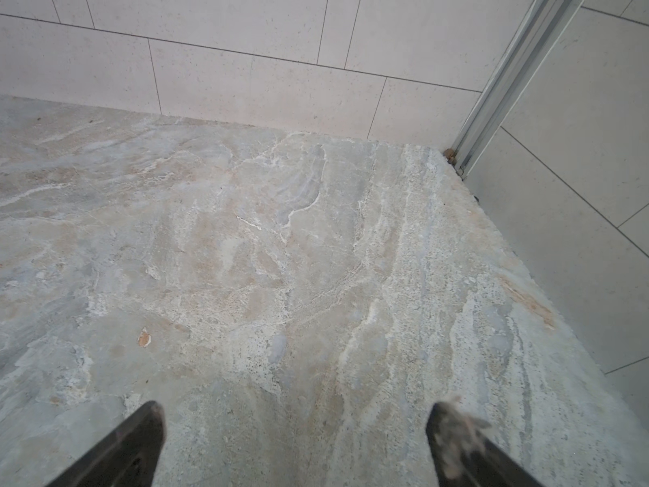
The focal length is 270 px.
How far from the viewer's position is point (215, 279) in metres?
0.20

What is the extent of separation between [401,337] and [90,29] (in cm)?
46.5

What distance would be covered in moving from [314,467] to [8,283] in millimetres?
229

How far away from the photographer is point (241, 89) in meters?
0.38

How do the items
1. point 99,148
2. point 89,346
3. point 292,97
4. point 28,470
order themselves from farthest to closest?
point 292,97 → point 99,148 → point 89,346 → point 28,470

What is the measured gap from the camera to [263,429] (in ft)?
0.48

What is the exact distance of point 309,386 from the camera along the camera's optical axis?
0.552 feet

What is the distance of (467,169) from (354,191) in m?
0.24

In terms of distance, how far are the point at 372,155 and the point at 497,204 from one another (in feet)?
0.61

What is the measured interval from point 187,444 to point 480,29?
498 mm

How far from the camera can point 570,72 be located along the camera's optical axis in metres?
0.35

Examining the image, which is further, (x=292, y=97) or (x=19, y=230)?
(x=292, y=97)

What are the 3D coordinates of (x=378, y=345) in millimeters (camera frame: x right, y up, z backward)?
(37, -70, -200)

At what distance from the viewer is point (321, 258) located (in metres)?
0.24

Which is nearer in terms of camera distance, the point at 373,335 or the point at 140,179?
the point at 373,335

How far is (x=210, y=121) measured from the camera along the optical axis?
0.36 meters

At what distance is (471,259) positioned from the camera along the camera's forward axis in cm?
29.1

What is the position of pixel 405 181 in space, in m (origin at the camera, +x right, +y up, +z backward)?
(0.098, 0.070, -0.365)

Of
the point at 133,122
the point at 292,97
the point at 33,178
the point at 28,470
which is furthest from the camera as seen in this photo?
the point at 292,97

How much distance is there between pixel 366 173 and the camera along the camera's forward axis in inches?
14.16

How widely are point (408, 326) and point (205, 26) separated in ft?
1.26

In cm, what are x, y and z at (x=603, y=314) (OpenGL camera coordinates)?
(26.3, -6.5, -29.5)

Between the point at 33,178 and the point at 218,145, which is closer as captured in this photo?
the point at 33,178
